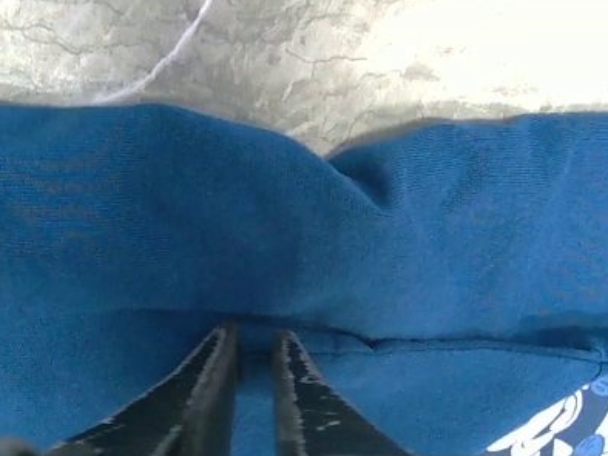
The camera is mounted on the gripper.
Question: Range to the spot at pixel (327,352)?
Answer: 15.9 cm

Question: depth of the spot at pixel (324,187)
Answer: 13.7 cm

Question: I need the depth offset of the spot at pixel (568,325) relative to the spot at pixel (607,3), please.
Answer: 3.6 cm

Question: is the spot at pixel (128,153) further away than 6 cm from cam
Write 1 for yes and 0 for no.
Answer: 1

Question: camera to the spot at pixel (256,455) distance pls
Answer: 16.6 cm

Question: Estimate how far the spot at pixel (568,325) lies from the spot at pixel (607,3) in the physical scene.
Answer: 9.9 cm

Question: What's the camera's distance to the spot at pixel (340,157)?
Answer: 14.9 cm

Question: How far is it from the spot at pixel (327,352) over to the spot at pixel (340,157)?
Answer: 5.1 cm

